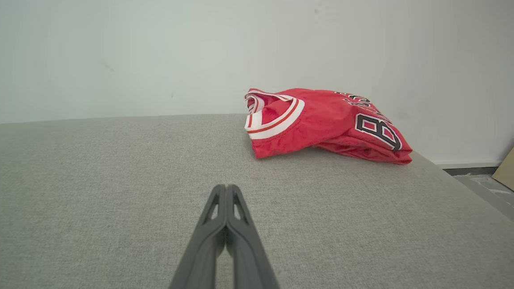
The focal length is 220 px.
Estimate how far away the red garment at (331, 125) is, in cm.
28.3
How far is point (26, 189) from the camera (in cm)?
26.6
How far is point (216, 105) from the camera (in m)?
0.632
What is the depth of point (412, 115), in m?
0.693
